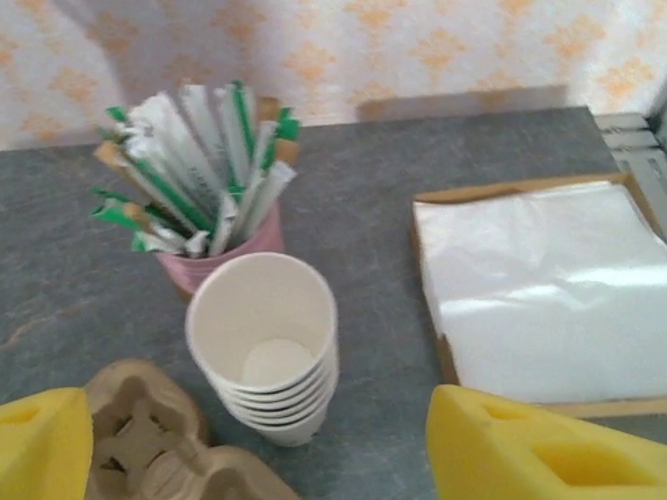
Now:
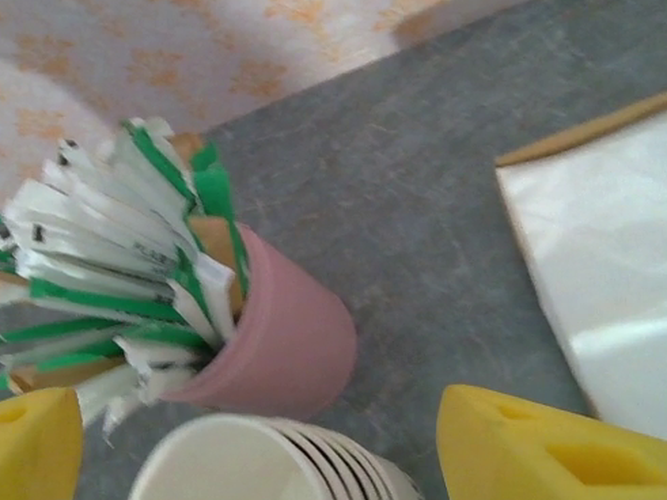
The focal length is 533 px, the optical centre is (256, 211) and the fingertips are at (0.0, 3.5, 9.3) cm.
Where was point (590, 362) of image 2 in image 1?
[448, 317]
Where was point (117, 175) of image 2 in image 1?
[216, 111]
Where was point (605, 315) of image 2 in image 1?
[461, 294]
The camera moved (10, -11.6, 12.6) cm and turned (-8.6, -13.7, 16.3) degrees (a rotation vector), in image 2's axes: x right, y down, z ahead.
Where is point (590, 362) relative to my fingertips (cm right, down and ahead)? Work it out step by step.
In image 1: (448, 317)
Lens distortion: small
Corrected for the turn = (448, 317) rotated by (8.6, 13.7, -16.3) degrees = (618, 161)
Parallax in y = 161 - 362 = -201 px
Pixels from centre = 161 - 211 = -50 px
Depth = (focal length × move down - pixels from centre × move ahead) / parallax = (533 × (-11.6) - (-50) × 12.6) / (-201) = (-6182.8 - (-630)) / (-201) = -5552.8 / (-201) = 27.6 cm
Right of the camera ≈ 17.5 cm
Down from the camera ≈ 7.9 cm
From the fingertips = (right, down, depth) - fingertips = (17.5, 7.9, 27.6) - (0.0, 3.5, 9.3) = (17.5, 4.4, 18.3) cm
Between the fingers? no
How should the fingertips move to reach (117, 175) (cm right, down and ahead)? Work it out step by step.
In image 1: (216, 111)
Lens distortion: small
Corrected for the turn = (216, 111) rotated by (8.6, 13.7, -16.3) degrees = (304, 23)
Parallax in x = 304 - 117 = 187 px
Pixels from centre = 304 - 256 = 48 px
Depth = (focal length × move right - pixels from centre × move ahead) / parallax = (533 × 10 - 48 × 12.6) / 187 = (5330 - 604.8) / 187 = 4725.2 / 187 = 25.3 cm
Right of the camera = (x - centre x) × depth / focal length = (117 - 256) × 25.3 / 533 = -6.6 cm
Down from the camera = (y - centre y) × depth / focal length = (175 - 211) × 25.3 / 533 = -1.7 cm
From the fingertips = (right, down, depth) - fingertips = (-6.6, -1.7, 25.3) - (0.0, 3.5, 9.3) = (-6.6, -5.2, 16.0) cm
Between the fingers? no
